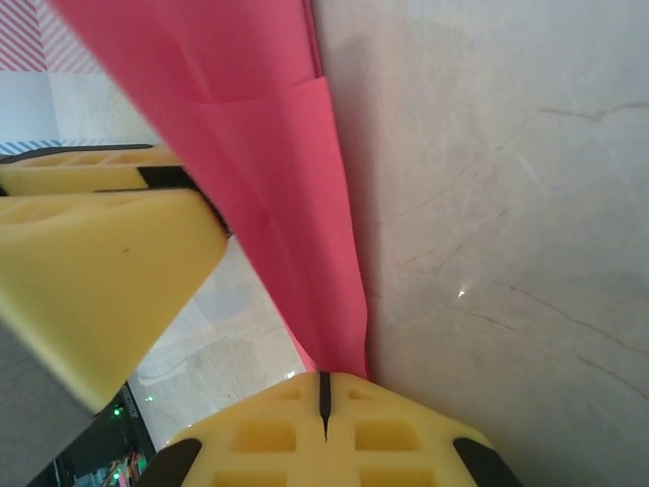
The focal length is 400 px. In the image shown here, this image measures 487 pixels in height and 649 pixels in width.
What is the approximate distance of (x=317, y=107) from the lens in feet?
0.261

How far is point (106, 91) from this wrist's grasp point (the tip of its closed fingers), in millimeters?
233

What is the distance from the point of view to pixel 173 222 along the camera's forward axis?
0.078 m

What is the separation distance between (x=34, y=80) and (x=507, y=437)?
62.4cm

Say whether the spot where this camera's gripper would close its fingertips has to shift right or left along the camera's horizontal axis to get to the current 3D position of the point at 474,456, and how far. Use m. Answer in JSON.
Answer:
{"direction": "right", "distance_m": 0.021}

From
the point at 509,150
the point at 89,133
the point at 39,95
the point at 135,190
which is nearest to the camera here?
the point at 509,150

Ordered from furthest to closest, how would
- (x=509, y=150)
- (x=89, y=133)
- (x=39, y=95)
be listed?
(x=39, y=95) → (x=89, y=133) → (x=509, y=150)

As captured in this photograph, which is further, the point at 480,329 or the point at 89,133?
the point at 89,133

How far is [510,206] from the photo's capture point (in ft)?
0.189

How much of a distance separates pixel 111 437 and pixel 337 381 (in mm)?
431

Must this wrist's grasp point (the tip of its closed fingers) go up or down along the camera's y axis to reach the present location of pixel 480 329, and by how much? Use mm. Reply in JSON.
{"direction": "up", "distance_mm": 21}

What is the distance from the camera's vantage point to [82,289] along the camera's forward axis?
0.065 meters

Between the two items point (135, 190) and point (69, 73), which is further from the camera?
point (69, 73)

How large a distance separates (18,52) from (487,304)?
612 mm

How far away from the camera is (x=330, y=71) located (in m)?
0.082

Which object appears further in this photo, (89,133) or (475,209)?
(89,133)

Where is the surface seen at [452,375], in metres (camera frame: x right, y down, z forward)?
(0.024, 0.024, 0.073)

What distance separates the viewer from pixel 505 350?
6.3cm

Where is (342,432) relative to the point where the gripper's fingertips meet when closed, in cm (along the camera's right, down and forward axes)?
(0.2, -0.5, -2.9)

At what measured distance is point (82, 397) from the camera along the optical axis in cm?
6.8

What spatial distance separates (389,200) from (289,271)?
0.029 m

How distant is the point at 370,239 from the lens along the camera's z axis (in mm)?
83

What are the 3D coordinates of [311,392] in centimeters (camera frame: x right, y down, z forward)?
(-0.2, 2.9, 7.8)

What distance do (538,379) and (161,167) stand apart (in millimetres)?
89

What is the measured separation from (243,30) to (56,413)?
0.080 metres

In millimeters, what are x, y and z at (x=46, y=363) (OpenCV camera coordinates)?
(-44, 19, 63)

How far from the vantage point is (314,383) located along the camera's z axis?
0.271 feet
